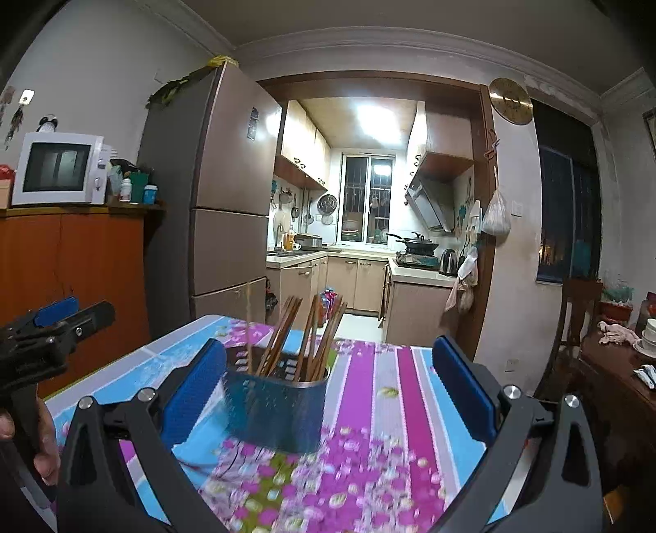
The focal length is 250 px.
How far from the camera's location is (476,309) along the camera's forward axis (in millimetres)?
1316

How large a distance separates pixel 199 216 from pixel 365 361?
2.563ft

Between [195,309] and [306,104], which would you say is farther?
[306,104]

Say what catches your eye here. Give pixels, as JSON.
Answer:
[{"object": "cluttered side table", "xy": [623, 369]}]

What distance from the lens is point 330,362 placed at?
22.83 inches

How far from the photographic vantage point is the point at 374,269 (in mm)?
3103

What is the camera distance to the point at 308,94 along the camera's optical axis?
1504 millimetres

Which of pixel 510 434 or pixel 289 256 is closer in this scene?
pixel 510 434

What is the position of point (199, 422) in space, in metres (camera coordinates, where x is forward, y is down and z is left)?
(0.317, 0.246, 0.212)

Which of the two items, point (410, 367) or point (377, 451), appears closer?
point (377, 451)

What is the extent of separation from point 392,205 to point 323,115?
5.460 feet

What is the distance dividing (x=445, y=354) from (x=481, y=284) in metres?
1.452

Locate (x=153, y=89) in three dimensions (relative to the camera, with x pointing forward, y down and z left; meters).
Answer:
(0.908, -1.070, 1.034)

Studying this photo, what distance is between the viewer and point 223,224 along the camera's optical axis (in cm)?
100.4

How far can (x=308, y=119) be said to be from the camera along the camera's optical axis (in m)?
2.374

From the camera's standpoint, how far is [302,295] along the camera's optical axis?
208.7 centimetres

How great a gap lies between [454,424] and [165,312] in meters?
1.159

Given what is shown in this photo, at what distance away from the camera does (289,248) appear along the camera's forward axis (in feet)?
10.052
